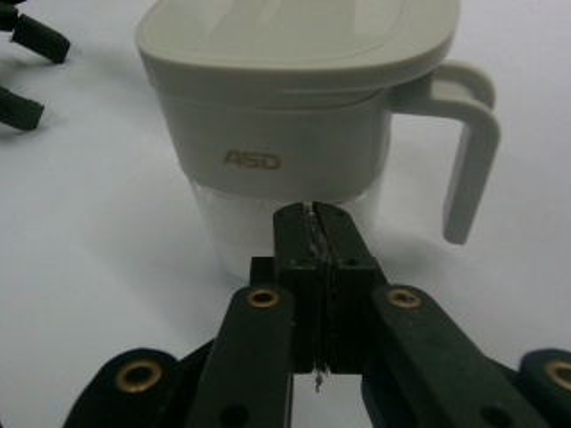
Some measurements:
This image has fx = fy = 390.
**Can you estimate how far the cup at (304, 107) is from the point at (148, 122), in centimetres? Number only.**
20.4

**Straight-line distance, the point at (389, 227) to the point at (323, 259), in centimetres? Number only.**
12.4

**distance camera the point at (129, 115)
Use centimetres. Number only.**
27.7

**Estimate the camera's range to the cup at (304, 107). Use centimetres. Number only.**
9.6

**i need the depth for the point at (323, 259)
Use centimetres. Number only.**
8.3

